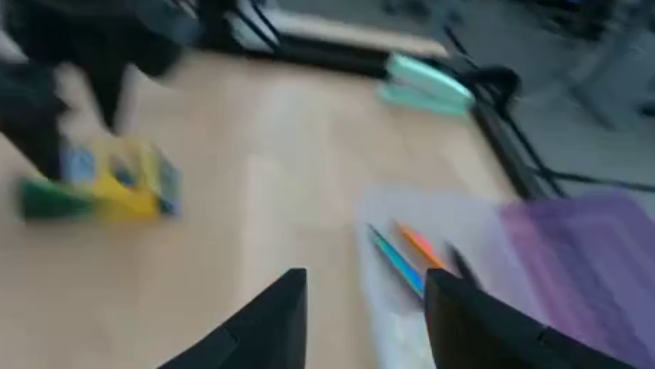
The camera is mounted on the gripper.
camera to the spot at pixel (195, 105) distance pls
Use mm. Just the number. 509
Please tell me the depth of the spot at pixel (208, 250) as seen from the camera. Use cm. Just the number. 35.8
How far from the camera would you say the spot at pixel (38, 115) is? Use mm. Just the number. 243
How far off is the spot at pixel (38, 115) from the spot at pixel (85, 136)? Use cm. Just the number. 20.2
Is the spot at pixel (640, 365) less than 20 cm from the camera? No
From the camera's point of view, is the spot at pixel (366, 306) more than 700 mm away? No
